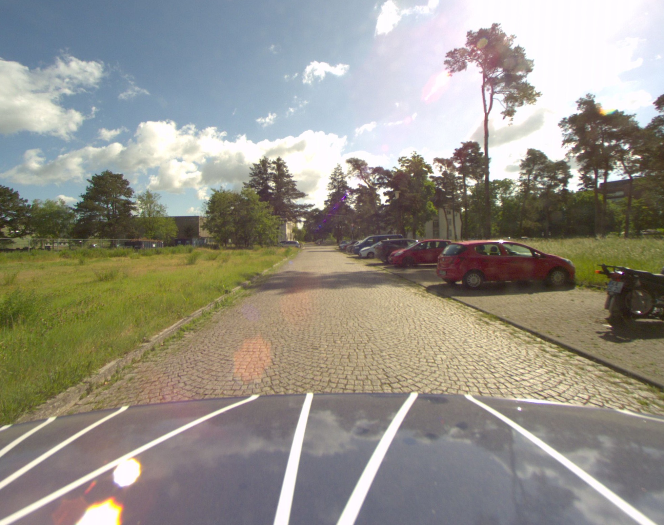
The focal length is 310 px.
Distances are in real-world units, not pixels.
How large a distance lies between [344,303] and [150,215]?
77040 mm

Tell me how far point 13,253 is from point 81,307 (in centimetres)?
2760

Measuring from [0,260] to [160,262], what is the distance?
11.4 meters

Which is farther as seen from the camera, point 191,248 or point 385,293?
point 191,248

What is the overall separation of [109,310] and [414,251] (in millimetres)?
14385

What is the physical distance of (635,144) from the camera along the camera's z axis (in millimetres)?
41850

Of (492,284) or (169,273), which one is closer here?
(492,284)

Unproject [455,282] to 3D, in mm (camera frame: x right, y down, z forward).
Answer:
(3684, 552, 9660)

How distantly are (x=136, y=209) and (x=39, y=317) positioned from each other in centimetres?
8285

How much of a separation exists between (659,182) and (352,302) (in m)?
71.4

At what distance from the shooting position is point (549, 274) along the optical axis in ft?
31.8

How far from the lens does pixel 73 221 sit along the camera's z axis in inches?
2795

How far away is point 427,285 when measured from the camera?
40.6 feet

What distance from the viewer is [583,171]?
49.3m

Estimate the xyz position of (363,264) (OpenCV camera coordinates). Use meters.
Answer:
(2.23, 0.08, 23.49)

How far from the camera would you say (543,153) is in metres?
72.2

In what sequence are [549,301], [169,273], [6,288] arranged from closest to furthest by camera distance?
1. [549,301]
2. [6,288]
3. [169,273]

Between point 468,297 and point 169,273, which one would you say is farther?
point 169,273

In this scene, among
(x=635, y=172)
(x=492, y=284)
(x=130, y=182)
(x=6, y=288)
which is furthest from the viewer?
(x=130, y=182)

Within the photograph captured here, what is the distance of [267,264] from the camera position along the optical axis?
18531 millimetres

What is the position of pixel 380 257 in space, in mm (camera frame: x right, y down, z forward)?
(2985, -368, 19933)

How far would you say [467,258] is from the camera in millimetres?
9685

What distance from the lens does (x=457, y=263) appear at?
972cm
